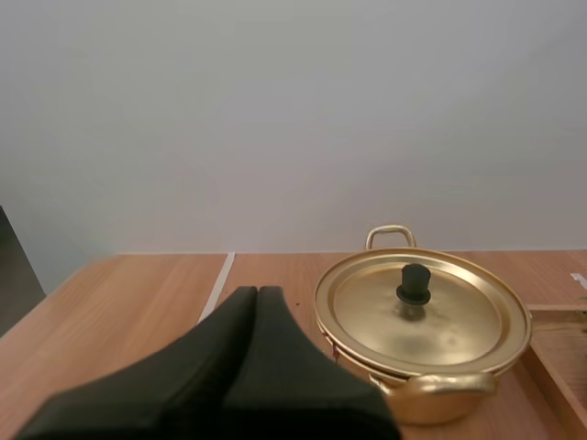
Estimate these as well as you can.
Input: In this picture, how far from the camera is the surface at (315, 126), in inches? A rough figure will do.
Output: 21
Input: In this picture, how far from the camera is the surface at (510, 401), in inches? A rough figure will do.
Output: 14
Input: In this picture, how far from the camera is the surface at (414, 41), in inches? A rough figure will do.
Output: 19
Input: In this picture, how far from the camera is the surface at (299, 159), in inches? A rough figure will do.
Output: 22
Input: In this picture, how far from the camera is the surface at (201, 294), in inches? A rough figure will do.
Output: 22
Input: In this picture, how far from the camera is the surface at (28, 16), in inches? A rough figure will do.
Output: 19
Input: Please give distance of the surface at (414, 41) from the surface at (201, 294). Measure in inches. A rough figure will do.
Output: 19
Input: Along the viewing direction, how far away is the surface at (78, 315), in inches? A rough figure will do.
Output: 21
